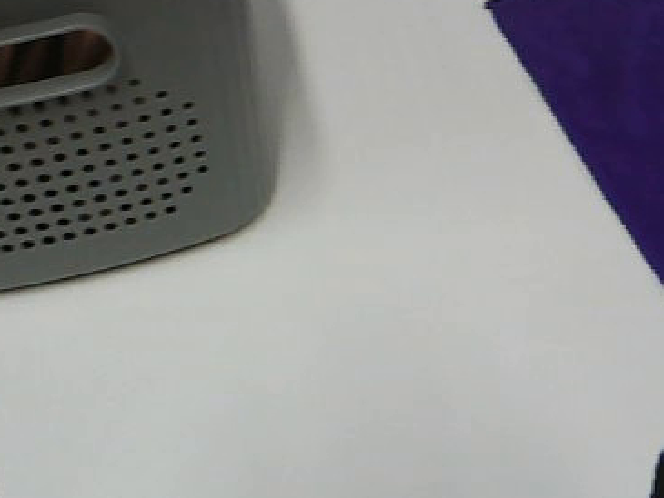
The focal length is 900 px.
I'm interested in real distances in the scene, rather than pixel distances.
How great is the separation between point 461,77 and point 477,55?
2.4cm

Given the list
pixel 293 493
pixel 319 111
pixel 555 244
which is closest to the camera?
pixel 293 493

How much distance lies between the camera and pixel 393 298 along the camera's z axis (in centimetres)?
45.0

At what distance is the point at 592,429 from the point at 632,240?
11.5 centimetres

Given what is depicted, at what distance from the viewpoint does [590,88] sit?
0.543 m

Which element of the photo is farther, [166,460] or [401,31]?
[401,31]

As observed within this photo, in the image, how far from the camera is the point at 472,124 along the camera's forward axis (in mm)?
530

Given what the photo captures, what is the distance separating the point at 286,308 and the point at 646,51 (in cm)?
28.3

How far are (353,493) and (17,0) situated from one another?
0.235 m

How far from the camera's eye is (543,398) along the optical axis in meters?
0.407

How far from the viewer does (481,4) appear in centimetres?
60.5

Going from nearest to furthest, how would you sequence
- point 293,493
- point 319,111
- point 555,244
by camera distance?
point 293,493, point 555,244, point 319,111

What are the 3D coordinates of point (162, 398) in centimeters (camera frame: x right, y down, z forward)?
(-8.0, 7.1, 42.2)

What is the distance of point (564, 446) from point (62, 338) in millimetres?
248

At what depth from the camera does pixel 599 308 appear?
438mm

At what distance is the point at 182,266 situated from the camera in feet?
1.558

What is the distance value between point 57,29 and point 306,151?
0.216 m

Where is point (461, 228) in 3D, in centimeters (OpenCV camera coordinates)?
(6.9, -1.1, 47.8)

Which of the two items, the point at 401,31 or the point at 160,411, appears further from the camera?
the point at 401,31

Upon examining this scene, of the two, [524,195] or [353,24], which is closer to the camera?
[524,195]

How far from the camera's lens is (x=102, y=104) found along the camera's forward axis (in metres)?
0.373

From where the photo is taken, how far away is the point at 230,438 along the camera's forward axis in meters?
0.405

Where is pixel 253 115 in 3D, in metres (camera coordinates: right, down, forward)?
(-0.036, -0.062, 0.417)
